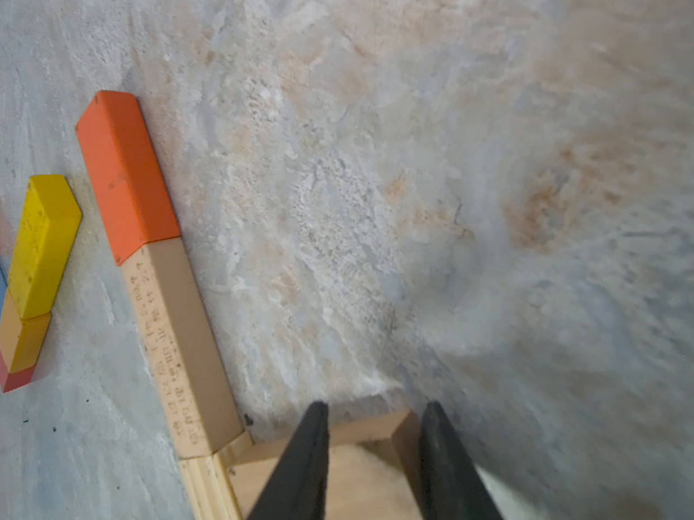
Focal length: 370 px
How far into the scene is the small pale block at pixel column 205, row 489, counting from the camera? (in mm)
About 135 mm.
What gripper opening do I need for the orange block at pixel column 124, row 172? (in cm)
About 3.0 cm.
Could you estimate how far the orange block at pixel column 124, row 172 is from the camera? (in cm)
About 14.3 cm.
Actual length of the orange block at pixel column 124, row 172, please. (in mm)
About 60 mm.
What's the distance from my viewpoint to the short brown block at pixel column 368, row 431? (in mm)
About 101 mm.
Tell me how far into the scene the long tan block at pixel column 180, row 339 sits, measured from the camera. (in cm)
About 13.7 cm.
